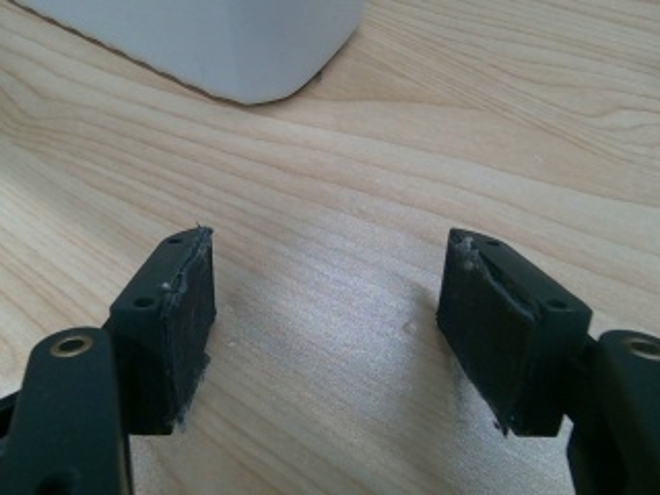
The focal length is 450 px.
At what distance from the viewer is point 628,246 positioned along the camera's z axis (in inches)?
4.91

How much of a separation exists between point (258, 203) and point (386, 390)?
5.9 centimetres

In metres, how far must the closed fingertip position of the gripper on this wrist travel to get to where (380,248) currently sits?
0.017

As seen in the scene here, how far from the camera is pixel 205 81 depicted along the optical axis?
0.133 meters

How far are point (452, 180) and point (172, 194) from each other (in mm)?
79

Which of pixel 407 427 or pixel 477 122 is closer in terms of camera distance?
pixel 407 427

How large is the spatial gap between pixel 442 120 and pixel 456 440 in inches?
3.65

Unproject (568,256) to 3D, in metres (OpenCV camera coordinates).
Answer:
(0.062, 0.002, 0.122)

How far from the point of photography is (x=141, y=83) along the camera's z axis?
5.56 inches

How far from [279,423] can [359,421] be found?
17 mm

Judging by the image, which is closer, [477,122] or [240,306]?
[240,306]

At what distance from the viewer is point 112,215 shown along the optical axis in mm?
116

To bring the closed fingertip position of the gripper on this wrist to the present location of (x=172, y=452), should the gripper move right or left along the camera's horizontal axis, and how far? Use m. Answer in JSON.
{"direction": "left", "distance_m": 0.032}

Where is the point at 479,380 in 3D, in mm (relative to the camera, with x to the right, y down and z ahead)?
(27, 24, 84)

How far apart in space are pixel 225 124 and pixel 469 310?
0.296ft

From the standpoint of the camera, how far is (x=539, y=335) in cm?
7.1

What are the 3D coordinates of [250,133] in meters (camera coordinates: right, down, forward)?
(-0.024, -0.035, 0.134)

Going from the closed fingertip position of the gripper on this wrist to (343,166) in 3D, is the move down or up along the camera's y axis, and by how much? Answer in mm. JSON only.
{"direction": "up", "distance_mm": 32}

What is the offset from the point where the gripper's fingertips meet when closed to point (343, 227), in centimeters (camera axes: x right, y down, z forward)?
(0.4, -1.4, 0.8)

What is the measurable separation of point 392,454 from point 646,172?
11.2 cm

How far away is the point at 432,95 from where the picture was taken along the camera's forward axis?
0.148 metres

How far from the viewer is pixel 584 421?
70mm

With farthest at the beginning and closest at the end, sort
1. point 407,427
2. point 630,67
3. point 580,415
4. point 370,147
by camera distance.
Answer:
point 630,67 > point 370,147 > point 407,427 > point 580,415

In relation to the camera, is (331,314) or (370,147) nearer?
(331,314)

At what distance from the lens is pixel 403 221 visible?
123 mm

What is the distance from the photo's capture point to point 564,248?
12.3cm

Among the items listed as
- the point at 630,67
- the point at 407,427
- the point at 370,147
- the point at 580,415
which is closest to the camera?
the point at 580,415
